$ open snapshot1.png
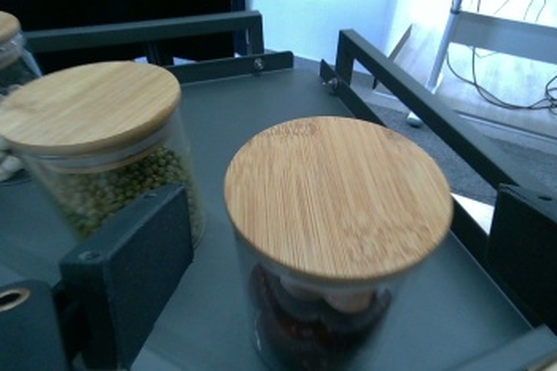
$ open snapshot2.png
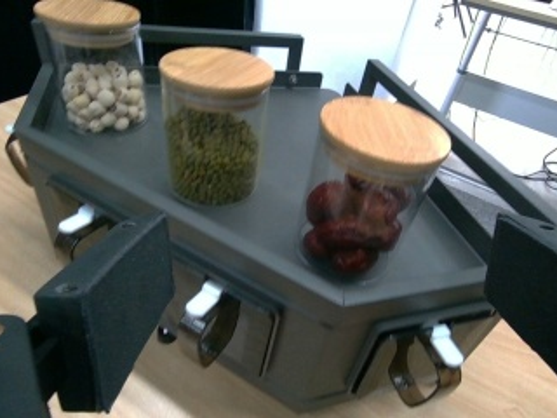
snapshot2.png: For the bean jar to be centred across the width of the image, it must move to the left.
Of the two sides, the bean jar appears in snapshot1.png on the left.
